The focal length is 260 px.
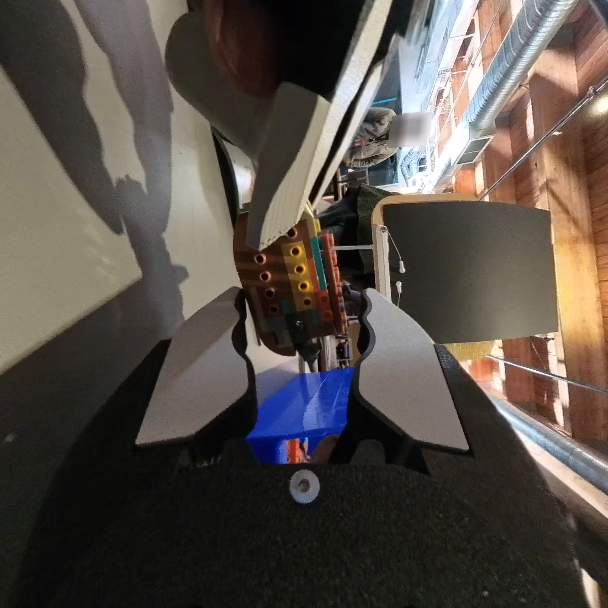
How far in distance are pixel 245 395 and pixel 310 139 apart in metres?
0.076

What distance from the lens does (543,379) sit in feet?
11.679

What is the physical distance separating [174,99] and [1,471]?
195 millimetres

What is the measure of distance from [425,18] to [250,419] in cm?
763.2

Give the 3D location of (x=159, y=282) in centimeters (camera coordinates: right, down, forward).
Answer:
(-7.7, -1.1, 13.8)

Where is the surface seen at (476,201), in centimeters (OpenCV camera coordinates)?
(35.8, -21.2, 53.9)

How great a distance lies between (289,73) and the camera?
0.070 meters

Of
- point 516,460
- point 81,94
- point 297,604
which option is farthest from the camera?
point 81,94

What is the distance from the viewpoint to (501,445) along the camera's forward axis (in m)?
0.062

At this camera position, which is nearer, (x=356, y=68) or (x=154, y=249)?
(x=356, y=68)

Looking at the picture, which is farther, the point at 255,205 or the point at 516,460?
the point at 255,205

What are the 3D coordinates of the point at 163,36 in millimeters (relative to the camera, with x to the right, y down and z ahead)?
(-84, -158, 155)

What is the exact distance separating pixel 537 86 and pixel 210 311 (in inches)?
183.06

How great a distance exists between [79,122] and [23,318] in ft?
0.258

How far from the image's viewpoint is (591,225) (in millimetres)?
2820

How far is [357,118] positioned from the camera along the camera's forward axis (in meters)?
0.118

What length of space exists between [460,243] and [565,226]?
3.555m

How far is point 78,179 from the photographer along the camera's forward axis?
0.100m

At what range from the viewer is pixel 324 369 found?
0.813 meters

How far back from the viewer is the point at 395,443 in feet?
0.213

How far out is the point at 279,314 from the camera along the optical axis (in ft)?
0.409

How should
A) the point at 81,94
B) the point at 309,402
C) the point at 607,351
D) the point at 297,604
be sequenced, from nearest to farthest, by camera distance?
the point at 297,604 → the point at 81,94 → the point at 309,402 → the point at 607,351

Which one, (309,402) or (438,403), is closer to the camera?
(438,403)
